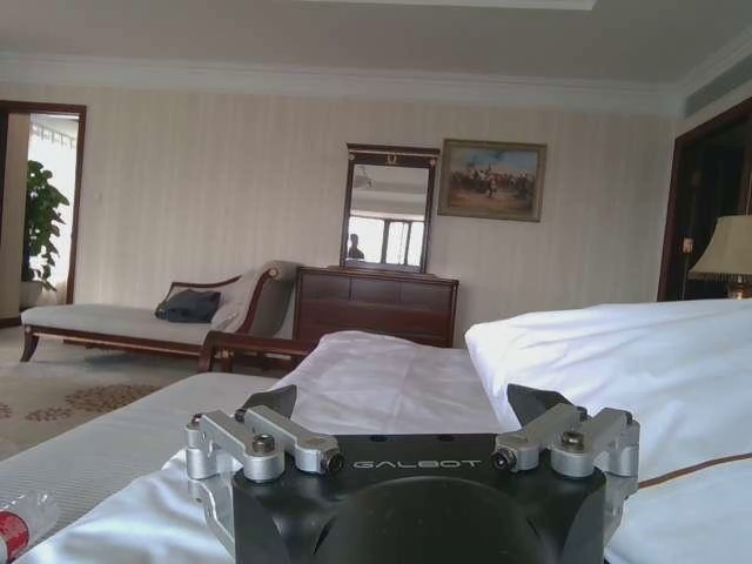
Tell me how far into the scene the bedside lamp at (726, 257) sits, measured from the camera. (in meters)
About 2.243 m.

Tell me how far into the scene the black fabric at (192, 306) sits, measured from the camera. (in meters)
About 3.347 m.

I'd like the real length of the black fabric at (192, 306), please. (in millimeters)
About 446 mm.

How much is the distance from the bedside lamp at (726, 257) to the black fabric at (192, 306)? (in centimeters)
About 325.3 cm.

